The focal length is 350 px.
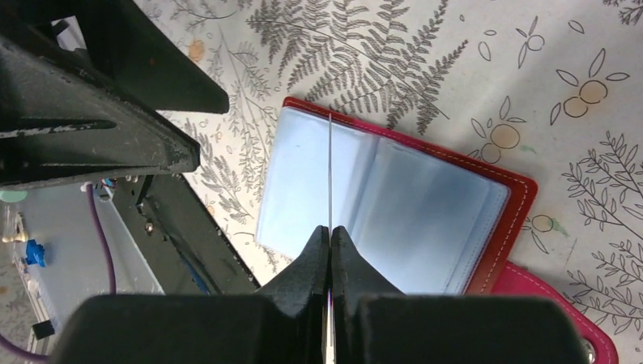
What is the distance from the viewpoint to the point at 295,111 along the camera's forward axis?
0.213m

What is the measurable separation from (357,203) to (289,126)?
6.2 cm

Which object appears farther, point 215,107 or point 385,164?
point 215,107

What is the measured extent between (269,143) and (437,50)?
0.425ft

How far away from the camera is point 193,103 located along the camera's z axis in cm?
21.5

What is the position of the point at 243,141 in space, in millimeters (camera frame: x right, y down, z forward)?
(-59, -31, 270)

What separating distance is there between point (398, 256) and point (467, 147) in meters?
0.068

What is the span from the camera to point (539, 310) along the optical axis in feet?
0.103

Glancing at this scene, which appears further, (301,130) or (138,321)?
(301,130)

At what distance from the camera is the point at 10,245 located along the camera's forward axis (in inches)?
26.79

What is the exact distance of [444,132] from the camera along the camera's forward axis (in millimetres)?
178

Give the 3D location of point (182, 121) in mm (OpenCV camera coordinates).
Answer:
(-123, -54, 316)

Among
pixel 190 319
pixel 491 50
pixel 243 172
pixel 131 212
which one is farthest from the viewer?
pixel 131 212

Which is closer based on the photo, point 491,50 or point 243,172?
point 491,50

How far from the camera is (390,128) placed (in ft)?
0.641

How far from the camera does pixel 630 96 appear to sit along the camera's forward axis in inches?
5.21

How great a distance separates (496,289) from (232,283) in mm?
210

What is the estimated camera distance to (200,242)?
1.047ft

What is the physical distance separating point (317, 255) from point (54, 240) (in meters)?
0.632

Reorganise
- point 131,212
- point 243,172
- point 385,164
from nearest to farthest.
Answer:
point 385,164 < point 243,172 < point 131,212

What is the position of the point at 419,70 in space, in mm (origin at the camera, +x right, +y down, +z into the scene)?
(52, -58, 182)

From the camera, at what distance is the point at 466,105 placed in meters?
0.170

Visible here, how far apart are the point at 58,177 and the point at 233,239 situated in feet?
0.507
